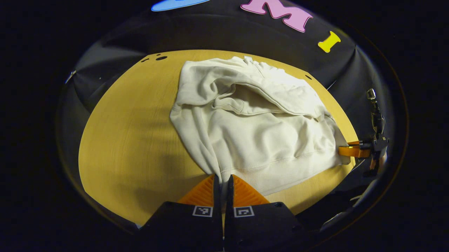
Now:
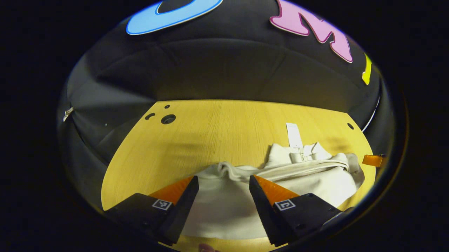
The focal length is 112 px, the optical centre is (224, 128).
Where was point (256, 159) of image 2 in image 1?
hidden
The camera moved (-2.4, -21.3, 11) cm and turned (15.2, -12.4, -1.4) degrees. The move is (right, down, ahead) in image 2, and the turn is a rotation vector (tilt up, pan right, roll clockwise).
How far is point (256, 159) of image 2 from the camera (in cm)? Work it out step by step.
Same point in image 1: hidden, so can't triangulate
Depth by eye ≈ 24.0 cm
